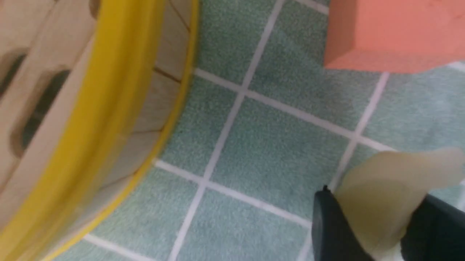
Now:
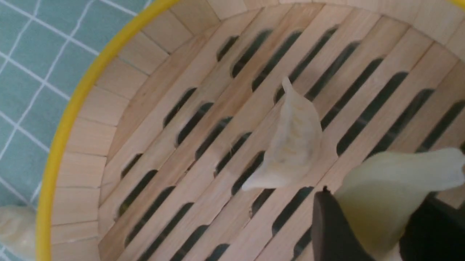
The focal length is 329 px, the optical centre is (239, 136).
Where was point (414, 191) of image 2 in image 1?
moved
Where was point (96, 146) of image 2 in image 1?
out of view
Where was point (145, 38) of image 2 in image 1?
out of view
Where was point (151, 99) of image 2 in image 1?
out of view
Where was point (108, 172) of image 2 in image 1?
out of view
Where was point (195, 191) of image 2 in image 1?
out of view
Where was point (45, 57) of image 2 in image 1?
out of view
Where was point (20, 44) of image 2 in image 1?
out of view
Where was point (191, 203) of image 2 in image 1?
out of view
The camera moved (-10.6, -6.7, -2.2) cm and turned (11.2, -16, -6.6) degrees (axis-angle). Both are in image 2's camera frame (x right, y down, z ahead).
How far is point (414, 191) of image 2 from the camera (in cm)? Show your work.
Match in image 1: it moved, so can't triangulate
Depth ≈ 9.6 cm
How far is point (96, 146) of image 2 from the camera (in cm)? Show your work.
Match in image 1: out of view, so can't triangulate
Depth ≈ 17.0 cm
